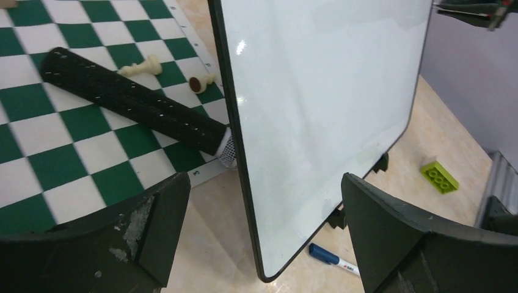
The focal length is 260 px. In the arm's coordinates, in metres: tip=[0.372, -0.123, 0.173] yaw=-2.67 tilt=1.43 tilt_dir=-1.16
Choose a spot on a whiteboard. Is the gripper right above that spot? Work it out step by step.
Whiteboard: pixel (321, 56)
Where the gripper would land: (198, 237)
Error right in the image ≈ 0.046 m
Error up in the image ≈ 0.115 m
Image right, in the arm's axes = (cos(yaw), sin(yaw)) = (cos(-2.67), sin(-2.67)) = (-0.891, -0.454)
Image up, in the arm's axes = (-sin(yaw), cos(yaw)) = (0.454, -0.891)
Move = error right × image right + error up × image up = 0.046 × (-0.891, -0.454) + 0.115 × (0.454, -0.891) = (0.011, -0.123) m
New position = tip + move = (0.372, -0.123) + (0.011, -0.123) = (0.383, -0.246) m
Distance to move = √(0.011² + (-0.123)²) = 0.123 m
Lined up (within 0.02 m)? 0.123 ≥ 0.02, so no
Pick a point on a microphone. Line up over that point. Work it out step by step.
Microphone: pixel (69, 71)
Where the gripper would land: (198, 237)
Error right in the image ≈ -0.155 m
Error up in the image ≈ 0.134 m
Image right, in the arm's axes = (cos(yaw), sin(yaw)) = (cos(-2.67), sin(-2.67)) = (-0.891, -0.454)
Image up, in the arm's axes = (-sin(yaw), cos(yaw)) = (0.454, -0.891)
Move = error right × image right + error up × image up = -0.155 × (-0.891, -0.454) + 0.134 × (0.454, -0.891) = (0.199, -0.049) m
New position = tip + move = (0.372, -0.123) + (0.199, -0.049) = (0.571, -0.172) m
Distance to move = √(0.199² + (-0.049)²) = 0.205 m
Lined up before moving (within 0.02 m)? 0.205 ≥ 0.02, so no
